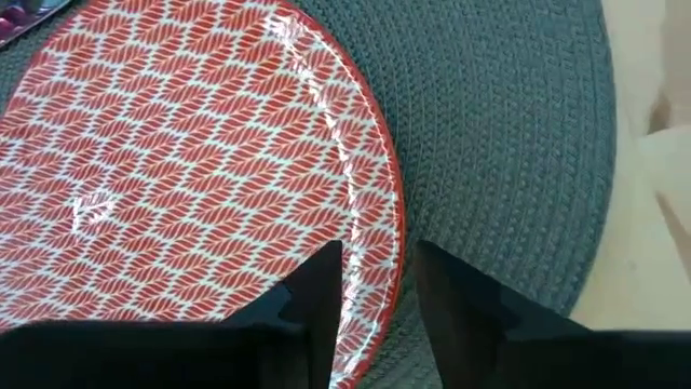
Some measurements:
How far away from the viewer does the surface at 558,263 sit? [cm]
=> 14 cm
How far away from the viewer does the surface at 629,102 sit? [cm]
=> 13 cm
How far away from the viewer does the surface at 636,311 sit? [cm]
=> 13 cm
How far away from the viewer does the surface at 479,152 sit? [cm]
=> 15 cm
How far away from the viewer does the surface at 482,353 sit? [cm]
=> 7 cm
